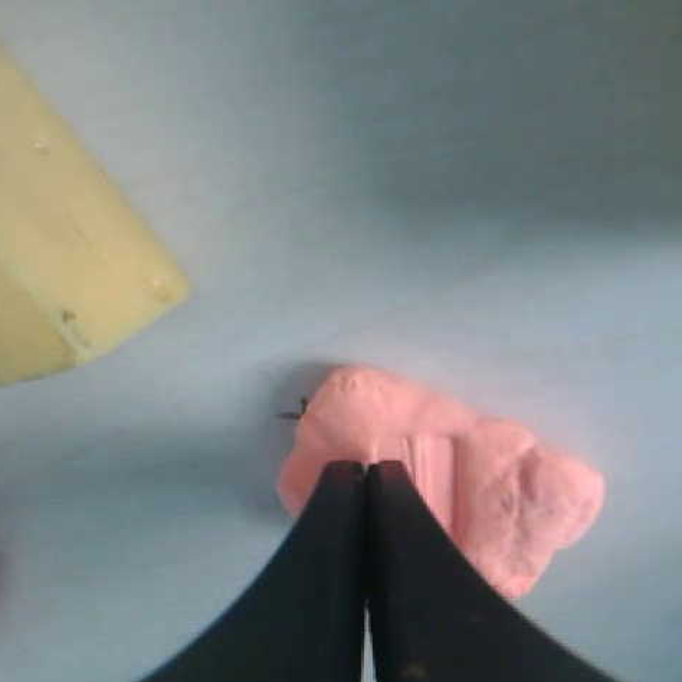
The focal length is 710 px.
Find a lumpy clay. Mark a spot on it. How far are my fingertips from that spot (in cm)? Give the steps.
Where the fingertips would meet: pixel (368, 516), depth ~ 12.0 cm
Lumpy clay: pixel (505, 488), depth ~ 12.9 cm
Forward = object depth - fingertip depth = 12.9 - 12.0 = 0.9 cm
Right of the fingertips ~ 2.5 cm
Down from the fingertips ~ -0.3 cm
Straight-line distance = sqrt(forward**2 + right**2 + down**2) = sqrt(0.9**2 + 2.5**2 + (-0.3)**2) = 2.7 cm
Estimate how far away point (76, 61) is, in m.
0.13
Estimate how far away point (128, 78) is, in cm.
12.6
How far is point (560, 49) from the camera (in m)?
0.11
